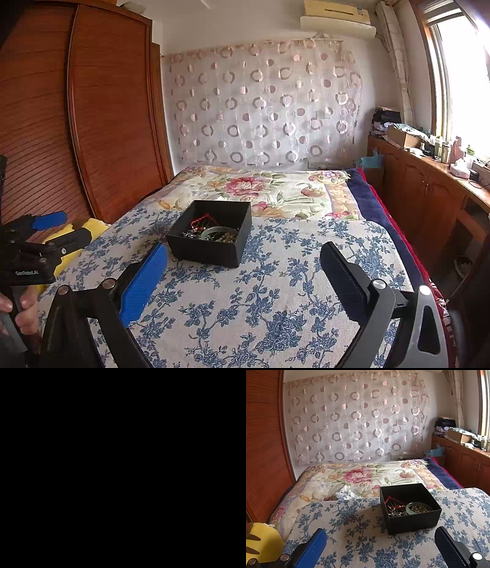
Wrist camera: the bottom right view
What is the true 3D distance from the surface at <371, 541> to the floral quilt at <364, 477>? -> about 94.8 cm
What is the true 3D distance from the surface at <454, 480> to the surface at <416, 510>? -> about 98.7 cm
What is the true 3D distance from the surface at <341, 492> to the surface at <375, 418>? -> about 147.5 cm
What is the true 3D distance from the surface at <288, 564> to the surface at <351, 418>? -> about 212.0 cm
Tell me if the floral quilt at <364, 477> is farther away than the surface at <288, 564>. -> yep
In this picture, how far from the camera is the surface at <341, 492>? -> about 93.9 cm
